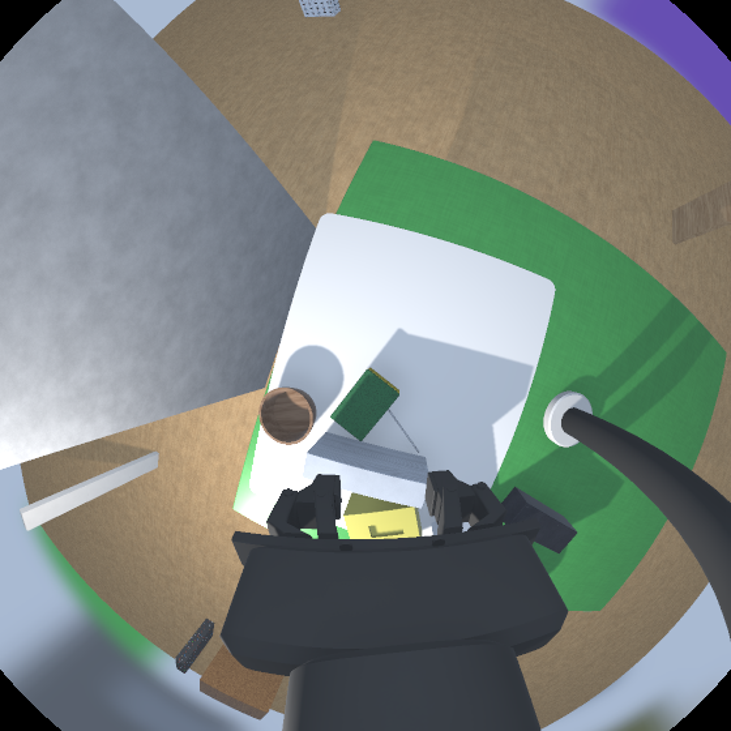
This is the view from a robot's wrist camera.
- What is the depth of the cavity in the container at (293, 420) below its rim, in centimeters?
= 3.5
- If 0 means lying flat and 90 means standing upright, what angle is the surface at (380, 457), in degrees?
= 90
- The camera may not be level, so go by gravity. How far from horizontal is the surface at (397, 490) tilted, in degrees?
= 0
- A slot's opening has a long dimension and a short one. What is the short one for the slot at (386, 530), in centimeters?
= 2.2
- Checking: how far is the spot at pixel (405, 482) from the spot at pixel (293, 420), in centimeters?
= 20.8
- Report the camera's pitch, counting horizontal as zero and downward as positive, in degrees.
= 82
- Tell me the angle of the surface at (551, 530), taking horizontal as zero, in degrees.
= 0
